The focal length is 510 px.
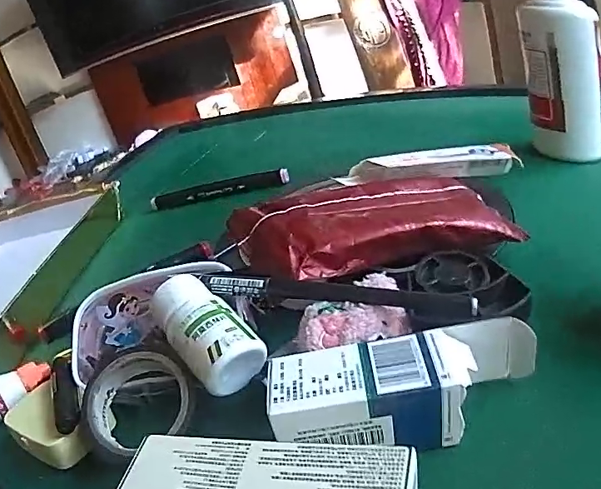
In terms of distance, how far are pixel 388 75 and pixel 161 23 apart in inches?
56.39

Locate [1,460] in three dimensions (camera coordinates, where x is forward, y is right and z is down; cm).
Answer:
(23.9, -17.2, 11.6)

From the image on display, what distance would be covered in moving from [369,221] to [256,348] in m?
0.102

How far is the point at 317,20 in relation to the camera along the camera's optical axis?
2.231 meters

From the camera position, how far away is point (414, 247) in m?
0.277

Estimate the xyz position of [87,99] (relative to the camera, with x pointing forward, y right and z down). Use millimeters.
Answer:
(2622, -1122, -861)

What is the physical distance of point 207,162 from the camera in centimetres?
64.8

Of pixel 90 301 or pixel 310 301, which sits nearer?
pixel 310 301

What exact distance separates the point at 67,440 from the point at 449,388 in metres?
0.177

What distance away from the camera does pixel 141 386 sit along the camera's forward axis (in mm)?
235

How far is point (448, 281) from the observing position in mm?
250

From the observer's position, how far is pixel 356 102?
747 mm

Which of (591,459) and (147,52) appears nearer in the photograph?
(591,459)

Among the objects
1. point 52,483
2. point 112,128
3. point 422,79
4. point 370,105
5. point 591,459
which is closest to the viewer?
point 591,459

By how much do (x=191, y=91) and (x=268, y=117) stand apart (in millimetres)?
1865

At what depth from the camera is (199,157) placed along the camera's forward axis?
675 millimetres

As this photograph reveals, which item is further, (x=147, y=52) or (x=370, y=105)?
(x=147, y=52)

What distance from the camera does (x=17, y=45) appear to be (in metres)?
2.474

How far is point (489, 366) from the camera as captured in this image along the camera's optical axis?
0.214 m

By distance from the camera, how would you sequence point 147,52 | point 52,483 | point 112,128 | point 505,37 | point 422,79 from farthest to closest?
point 112,128 → point 147,52 → point 505,37 → point 422,79 → point 52,483

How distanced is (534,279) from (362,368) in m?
0.148

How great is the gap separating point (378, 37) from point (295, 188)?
2.980 feet

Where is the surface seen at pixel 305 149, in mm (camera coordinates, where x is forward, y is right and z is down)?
(593, 7, -111)
